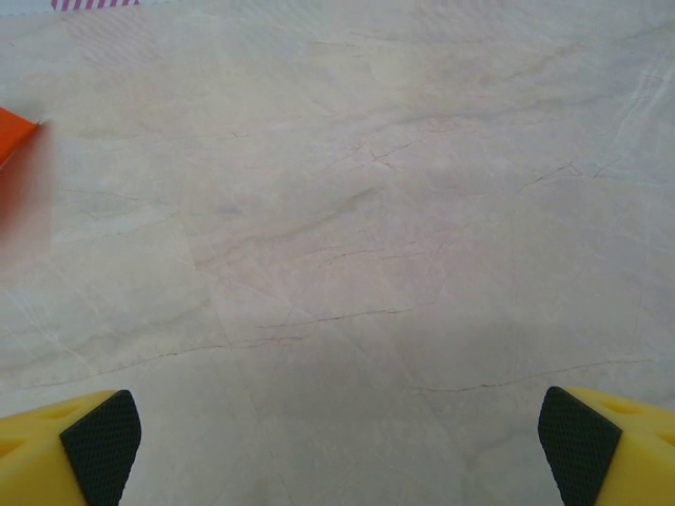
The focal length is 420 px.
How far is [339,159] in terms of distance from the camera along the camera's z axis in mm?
226

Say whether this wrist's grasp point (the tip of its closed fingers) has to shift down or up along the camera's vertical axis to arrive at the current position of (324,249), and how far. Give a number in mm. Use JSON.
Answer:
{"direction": "up", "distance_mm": 37}

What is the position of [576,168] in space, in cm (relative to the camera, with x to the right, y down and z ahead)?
(12.3, -4.4, 20.7)

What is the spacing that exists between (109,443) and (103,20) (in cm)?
40.1

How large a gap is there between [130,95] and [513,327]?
0.281m

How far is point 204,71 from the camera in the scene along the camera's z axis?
29.4 centimetres

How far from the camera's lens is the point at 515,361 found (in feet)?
0.504

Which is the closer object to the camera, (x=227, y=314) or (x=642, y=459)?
(x=642, y=459)

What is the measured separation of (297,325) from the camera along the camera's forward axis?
17.0 cm

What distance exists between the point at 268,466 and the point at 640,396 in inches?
5.14

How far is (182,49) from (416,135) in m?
0.205

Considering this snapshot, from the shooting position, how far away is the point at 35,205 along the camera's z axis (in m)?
0.228

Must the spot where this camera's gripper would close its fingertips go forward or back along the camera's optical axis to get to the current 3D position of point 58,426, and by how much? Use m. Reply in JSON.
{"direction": "back", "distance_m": 0.020}

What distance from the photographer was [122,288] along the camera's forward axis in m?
0.190

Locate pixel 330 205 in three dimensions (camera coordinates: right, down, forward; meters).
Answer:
(-0.001, -0.025, 0.208)

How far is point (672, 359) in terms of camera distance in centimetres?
14.8

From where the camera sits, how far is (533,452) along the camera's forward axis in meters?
0.135

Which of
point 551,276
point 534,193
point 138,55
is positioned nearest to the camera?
point 551,276

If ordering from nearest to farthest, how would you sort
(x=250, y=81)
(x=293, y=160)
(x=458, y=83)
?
(x=293, y=160) < (x=458, y=83) < (x=250, y=81)

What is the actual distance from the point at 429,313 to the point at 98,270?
15.5 centimetres

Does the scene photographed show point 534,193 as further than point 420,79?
No

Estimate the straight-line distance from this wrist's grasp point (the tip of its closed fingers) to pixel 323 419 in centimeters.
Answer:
6.0

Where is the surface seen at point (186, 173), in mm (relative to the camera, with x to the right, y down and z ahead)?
(-82, -45, 232)

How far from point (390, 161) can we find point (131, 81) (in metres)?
0.205

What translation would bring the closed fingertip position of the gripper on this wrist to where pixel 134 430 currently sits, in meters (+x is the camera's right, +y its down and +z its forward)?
(-0.046, 0.005, 0.000)

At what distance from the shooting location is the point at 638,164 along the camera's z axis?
204mm

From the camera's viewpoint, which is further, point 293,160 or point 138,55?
point 138,55
